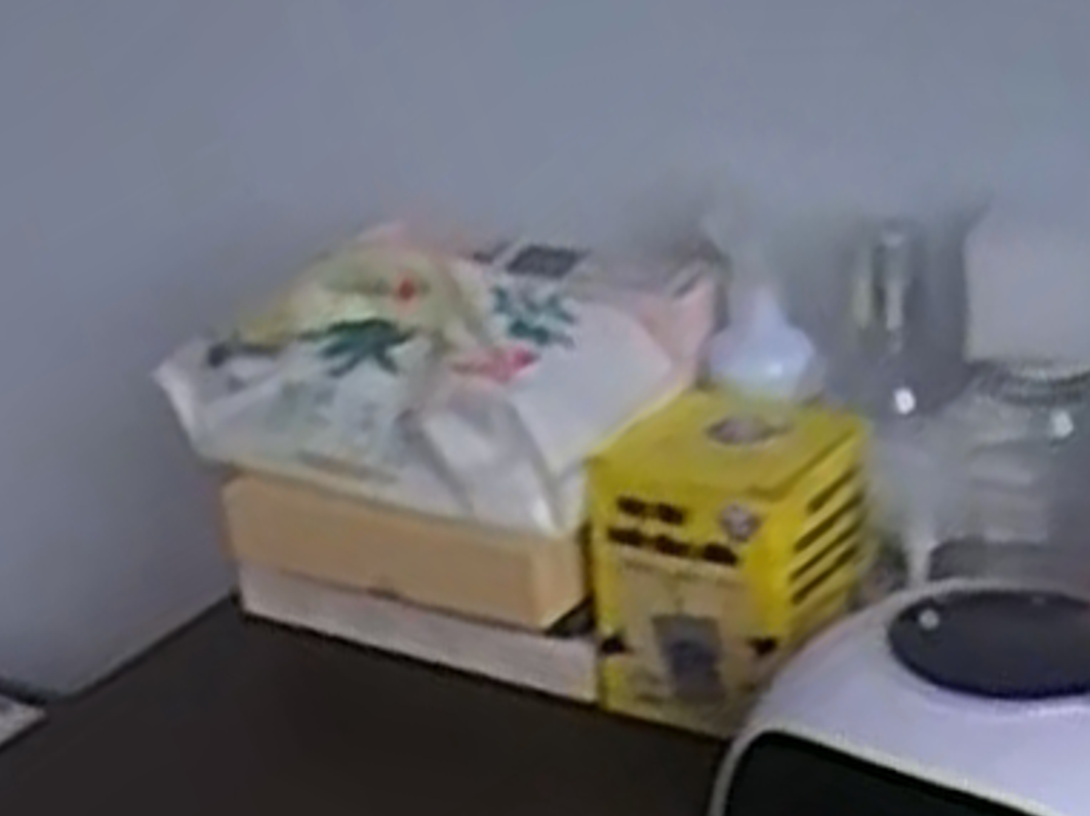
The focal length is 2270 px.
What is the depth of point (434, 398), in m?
1.04
